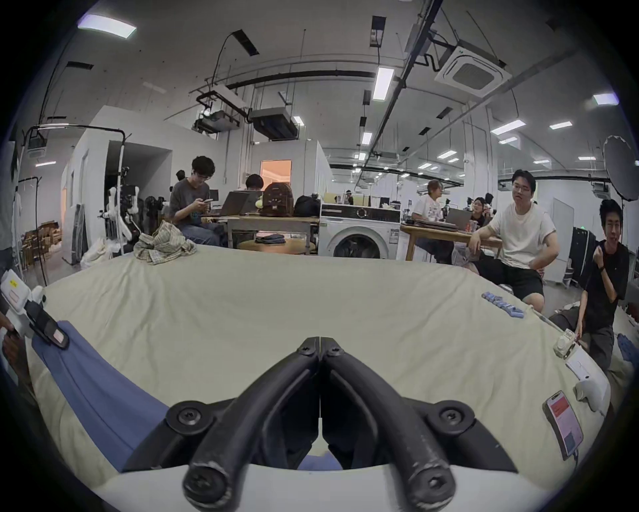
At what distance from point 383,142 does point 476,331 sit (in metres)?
8.41

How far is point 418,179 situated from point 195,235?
7.91 meters

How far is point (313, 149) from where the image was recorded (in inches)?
222.69

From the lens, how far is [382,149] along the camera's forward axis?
6.87m

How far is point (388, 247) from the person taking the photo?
1314 millimetres

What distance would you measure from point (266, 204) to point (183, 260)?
2.439 feet

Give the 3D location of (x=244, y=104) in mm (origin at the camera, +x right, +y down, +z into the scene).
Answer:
(-1869, -3800, 3507)

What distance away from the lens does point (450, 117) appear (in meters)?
4.64

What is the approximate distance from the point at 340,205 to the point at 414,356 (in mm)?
1135

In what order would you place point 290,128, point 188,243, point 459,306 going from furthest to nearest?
point 290,128 > point 188,243 > point 459,306

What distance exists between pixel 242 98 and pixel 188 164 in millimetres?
2693

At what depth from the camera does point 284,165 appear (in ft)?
19.08

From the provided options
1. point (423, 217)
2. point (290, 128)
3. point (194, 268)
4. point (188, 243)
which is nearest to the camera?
point (194, 268)

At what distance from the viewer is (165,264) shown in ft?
2.11

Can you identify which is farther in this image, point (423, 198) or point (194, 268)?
point (423, 198)

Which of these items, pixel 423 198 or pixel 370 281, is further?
pixel 423 198

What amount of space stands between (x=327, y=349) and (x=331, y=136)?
8021mm

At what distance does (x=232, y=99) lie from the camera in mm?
3112

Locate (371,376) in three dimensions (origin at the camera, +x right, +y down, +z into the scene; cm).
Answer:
(2.2, 5.0, 6.7)

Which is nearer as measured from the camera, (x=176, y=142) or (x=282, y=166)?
(x=176, y=142)

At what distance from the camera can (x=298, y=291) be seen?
0.54 m

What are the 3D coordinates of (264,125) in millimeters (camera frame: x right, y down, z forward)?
(-1555, -3731, 4426)

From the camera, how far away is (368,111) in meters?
5.46
